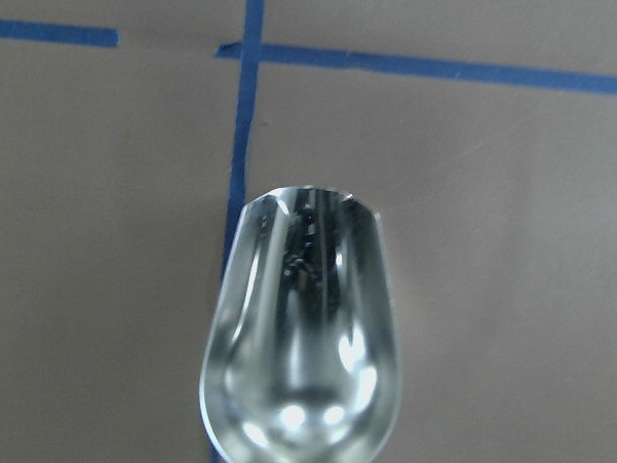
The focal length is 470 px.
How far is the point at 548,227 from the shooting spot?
0.287m

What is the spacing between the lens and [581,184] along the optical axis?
0.938 feet

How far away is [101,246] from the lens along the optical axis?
282mm

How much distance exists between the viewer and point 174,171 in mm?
281

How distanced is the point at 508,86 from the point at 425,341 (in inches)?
6.32

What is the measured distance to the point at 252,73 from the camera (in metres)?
0.278

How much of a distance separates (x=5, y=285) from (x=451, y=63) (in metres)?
0.295

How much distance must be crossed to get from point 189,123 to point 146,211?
0.058m

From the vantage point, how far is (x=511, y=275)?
0.945ft

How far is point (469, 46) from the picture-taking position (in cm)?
28.0

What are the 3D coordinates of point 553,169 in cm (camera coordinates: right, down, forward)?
(14.8, -3.7, 28.5)

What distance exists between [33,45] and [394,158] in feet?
0.725

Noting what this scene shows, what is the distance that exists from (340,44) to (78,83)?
0.507 feet

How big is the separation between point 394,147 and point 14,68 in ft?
0.745

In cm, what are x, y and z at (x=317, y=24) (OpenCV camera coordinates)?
(0.5, -12.1, 27.7)

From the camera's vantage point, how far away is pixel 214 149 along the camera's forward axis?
0.921ft

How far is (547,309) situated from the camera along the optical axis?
29.0 centimetres

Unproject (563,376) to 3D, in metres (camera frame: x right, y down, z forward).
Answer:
(0.157, 0.090, 0.292)
